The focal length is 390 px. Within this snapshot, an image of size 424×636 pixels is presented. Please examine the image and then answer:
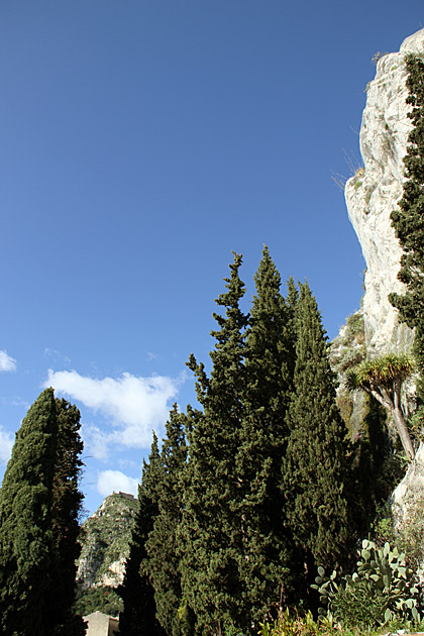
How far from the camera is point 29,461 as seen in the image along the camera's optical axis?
48.6 feet

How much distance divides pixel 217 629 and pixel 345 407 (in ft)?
43.5

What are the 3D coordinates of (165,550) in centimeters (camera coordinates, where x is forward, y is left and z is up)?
(1994, 237, -1175)

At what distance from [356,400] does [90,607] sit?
38736 mm

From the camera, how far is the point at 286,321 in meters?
19.0

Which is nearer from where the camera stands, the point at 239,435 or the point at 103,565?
the point at 239,435

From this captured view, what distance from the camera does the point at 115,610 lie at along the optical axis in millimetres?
41281

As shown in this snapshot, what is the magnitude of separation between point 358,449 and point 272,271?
9.39 m

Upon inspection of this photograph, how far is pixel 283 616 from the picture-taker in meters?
11.7

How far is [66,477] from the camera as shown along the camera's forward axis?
773 inches

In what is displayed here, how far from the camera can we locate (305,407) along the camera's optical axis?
14391 mm

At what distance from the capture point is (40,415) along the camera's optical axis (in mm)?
16016

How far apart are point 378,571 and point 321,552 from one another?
2.05 m

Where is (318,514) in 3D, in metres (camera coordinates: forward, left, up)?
(12.39, -3.34, -6.16)

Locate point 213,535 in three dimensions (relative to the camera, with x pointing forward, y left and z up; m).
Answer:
(12.84, -0.05, -7.08)

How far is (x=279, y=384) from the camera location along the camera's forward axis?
16.7 meters

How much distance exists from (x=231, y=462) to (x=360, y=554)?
472 cm

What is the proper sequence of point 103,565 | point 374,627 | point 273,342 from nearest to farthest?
point 374,627 → point 273,342 → point 103,565

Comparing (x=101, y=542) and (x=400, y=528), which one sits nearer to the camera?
(x=400, y=528)

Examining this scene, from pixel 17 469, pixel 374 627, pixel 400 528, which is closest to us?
pixel 374 627

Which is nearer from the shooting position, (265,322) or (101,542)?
(265,322)

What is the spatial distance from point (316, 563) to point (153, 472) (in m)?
16.4

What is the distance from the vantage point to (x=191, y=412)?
15.2 m
